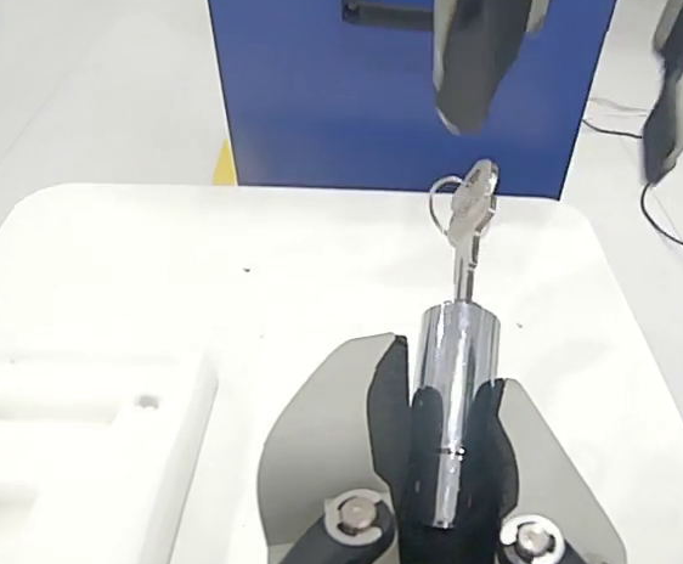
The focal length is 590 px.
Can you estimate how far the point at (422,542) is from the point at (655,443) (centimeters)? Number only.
38.4

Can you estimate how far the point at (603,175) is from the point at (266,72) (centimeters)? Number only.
159.0

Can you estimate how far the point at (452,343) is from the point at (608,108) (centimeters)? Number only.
254.7

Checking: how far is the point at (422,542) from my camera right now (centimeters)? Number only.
10.1

